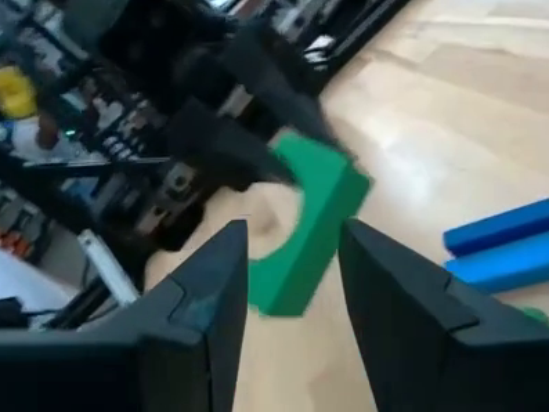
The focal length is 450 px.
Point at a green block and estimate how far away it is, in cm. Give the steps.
Pixel: (284, 274)
Edges: (253, 305), (331, 149)
Size in pixels = sqrt((331 - 253)^2 + (305 - 149)^2) = 174 px
Physical size: about 5.9 cm
Depth = focal length * physical size / size in pixels = 450 * 5.9 / 174 = 15.3 cm
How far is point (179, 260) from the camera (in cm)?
64.5
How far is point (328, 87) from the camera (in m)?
0.683
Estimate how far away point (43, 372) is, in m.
0.035
